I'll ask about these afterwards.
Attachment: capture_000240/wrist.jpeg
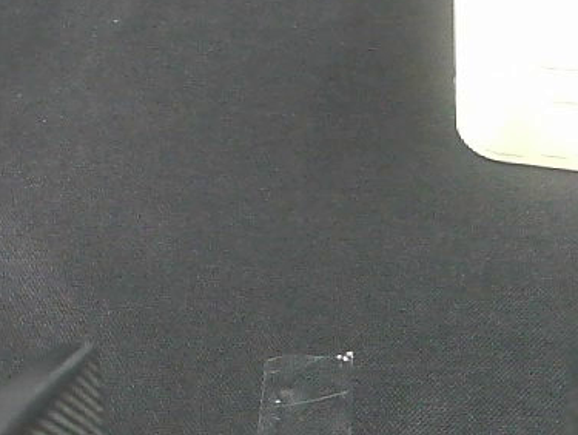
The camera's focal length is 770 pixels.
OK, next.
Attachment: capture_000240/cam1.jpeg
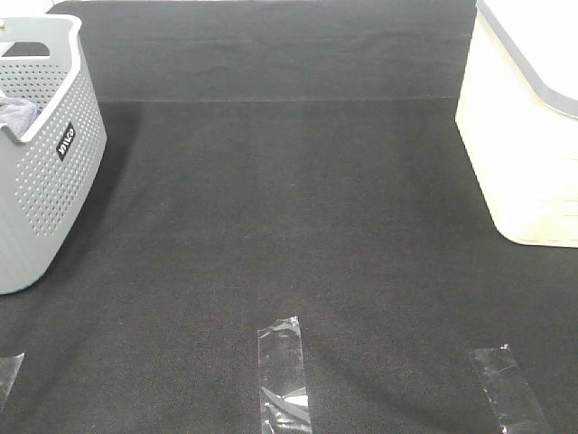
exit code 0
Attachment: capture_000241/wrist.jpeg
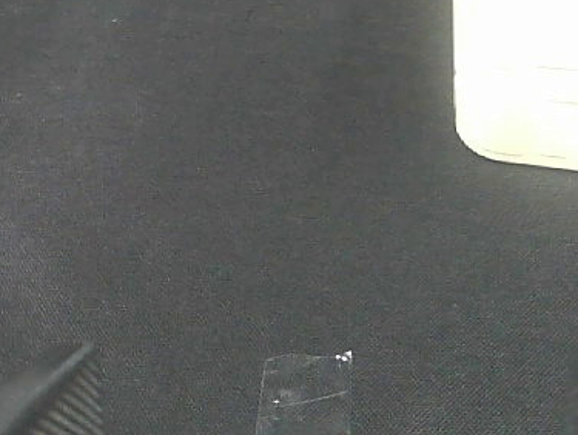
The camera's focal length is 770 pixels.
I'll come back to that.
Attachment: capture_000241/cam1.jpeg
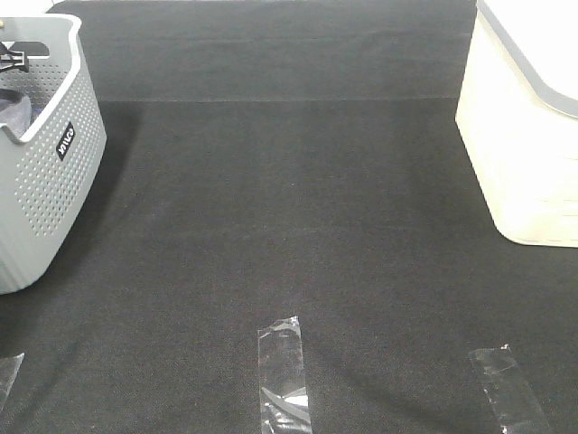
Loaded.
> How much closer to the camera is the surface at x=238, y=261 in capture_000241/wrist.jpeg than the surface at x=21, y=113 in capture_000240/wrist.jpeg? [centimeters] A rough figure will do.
9
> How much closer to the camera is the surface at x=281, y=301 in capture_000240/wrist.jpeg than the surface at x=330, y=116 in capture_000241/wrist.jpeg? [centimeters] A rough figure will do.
8
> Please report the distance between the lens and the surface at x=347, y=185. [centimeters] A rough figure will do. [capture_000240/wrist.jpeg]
46
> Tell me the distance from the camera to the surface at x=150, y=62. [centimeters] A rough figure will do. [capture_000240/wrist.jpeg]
54
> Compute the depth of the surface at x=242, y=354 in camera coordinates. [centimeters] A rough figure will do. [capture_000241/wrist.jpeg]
40
